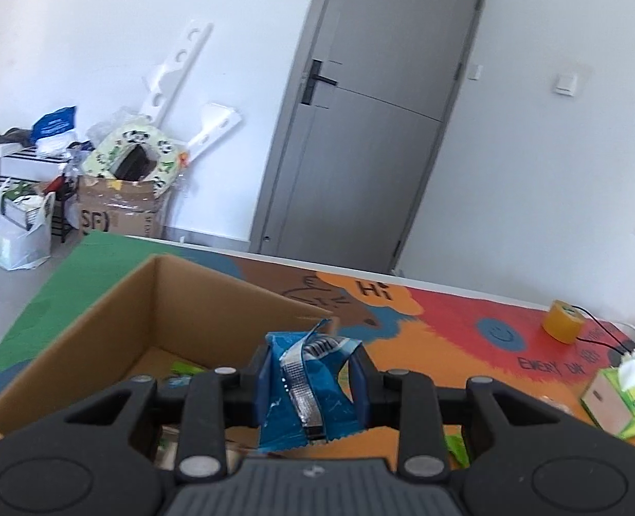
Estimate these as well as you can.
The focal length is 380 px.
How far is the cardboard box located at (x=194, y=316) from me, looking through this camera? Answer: roughly 1.0 ft
